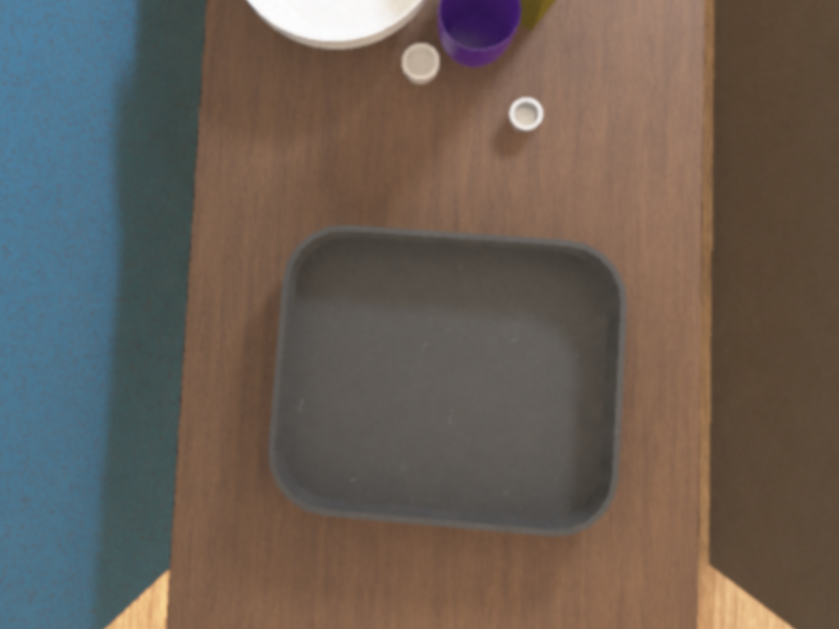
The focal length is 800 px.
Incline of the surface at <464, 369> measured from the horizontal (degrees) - 0 degrees
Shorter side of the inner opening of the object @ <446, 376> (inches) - 12 in
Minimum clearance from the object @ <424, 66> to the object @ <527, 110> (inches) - 4 in
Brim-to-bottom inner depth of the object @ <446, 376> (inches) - 2 in
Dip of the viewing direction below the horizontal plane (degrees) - 88 degrees
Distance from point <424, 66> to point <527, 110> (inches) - 5 in
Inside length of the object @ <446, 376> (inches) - 14 in
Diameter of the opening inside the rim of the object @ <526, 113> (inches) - 1 in
